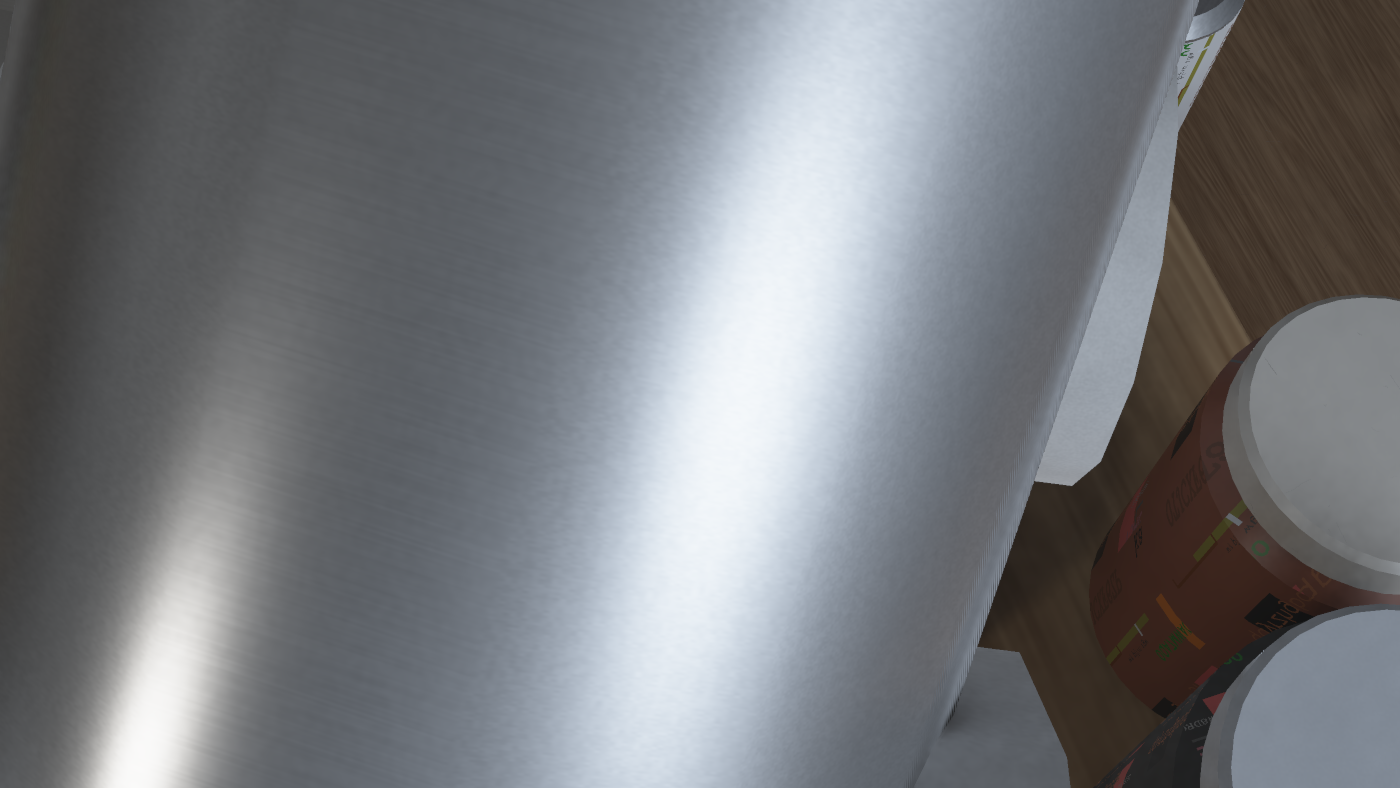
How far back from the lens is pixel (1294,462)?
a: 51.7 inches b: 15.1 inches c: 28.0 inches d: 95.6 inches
b
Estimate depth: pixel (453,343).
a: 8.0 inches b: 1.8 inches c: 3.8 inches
c
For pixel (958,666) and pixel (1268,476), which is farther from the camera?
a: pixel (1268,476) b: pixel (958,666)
a
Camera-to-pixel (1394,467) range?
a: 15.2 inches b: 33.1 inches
a
